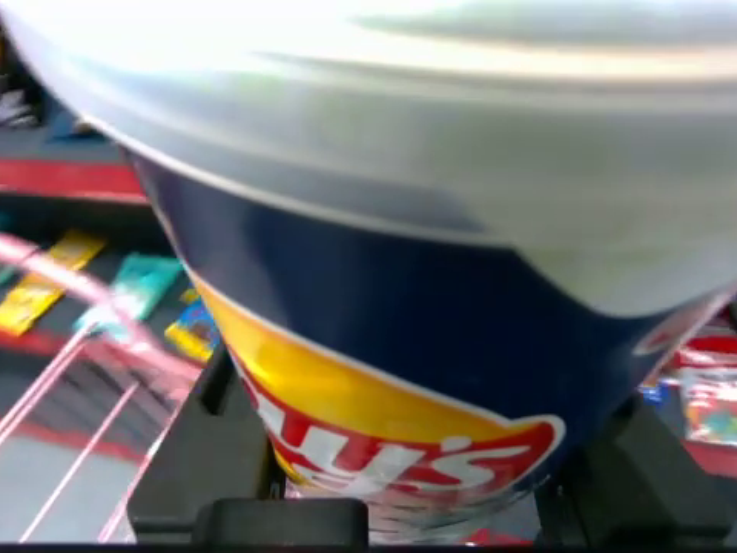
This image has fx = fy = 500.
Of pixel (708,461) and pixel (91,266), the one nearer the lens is pixel (708,461).
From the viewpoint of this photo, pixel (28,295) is 102.3 centimetres away.
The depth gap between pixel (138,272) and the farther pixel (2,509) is 22.9 centimetres.
